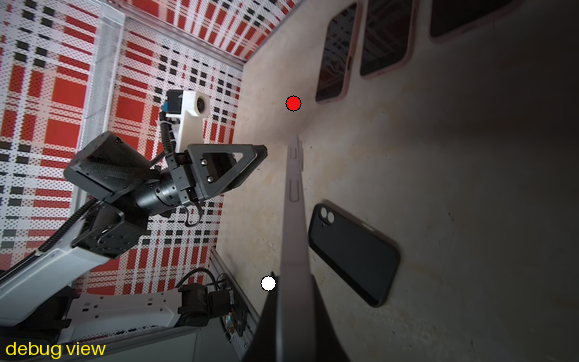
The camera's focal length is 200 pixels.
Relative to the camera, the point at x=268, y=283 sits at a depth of 450 millimeters.
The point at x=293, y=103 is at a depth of 464 millimeters.
